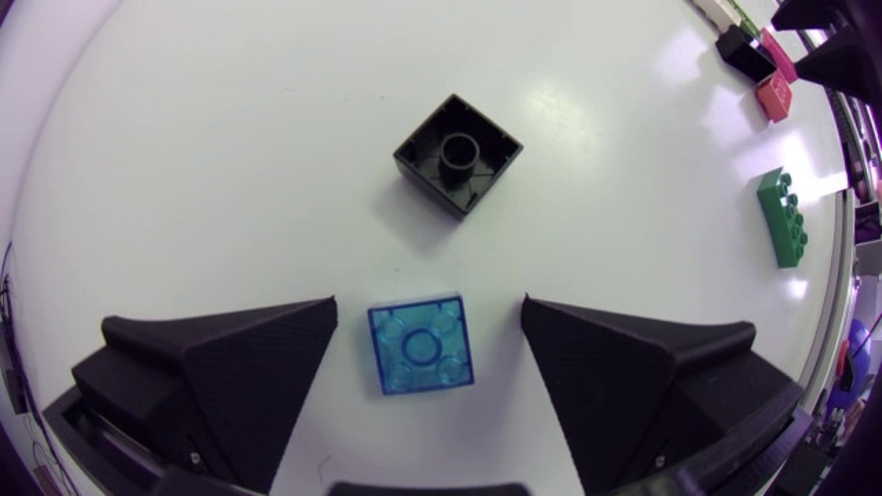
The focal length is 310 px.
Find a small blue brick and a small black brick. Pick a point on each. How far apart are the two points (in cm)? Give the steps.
Small blue brick: pixel (419, 345), depth ≈ 9.5 cm
Small black brick: pixel (459, 155), depth ≈ 10.9 cm
Difference in the image plane ≈ 6.5 cm
Depth difference = 10.9 - 9.5 = 1.4 cm
Straight-line distance = √(difference in the image plane² + depth difference²) = √(6.5² + 1.4²) = 6.6 cm
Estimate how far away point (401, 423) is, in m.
0.108
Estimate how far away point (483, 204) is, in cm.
12.0
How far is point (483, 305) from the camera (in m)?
0.114
